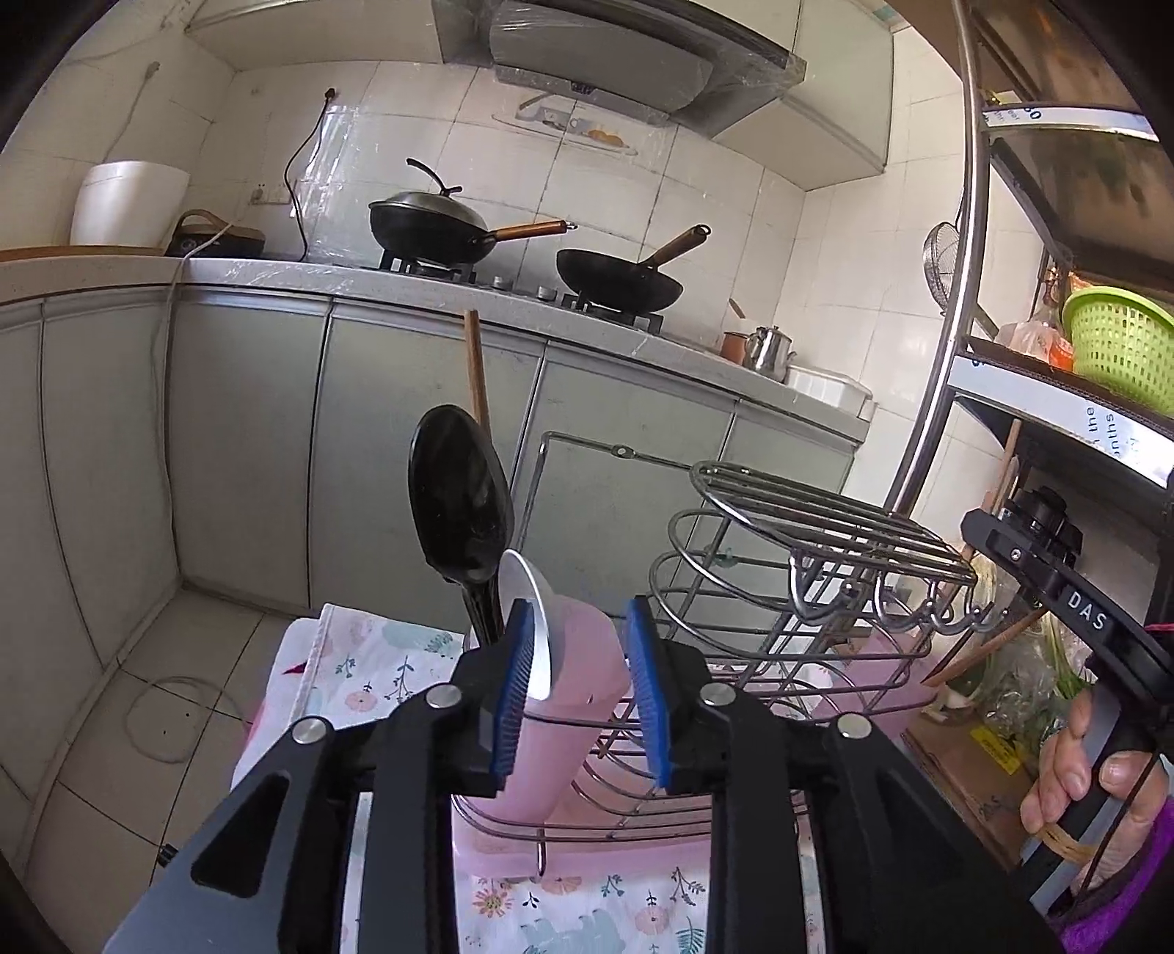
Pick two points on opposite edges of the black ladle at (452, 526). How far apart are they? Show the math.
Actual span ≈ 2.9 cm
Endpoints: (417, 534), (513, 515)
Span in the image = √((513 − 417)² + (534 − 515)²) = 98 px
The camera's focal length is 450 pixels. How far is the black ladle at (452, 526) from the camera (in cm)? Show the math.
Depth = focal length × actual span / span in the image = 450 × 2.9 / 98 = 13.3 cm
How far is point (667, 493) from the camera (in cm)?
90.5
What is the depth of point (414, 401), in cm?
74.2
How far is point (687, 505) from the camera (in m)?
0.93
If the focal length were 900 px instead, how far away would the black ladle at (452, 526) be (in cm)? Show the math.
Depth = focal length × actual span / span in the image = 900 × 2.9 / 98 = 26.6 cm
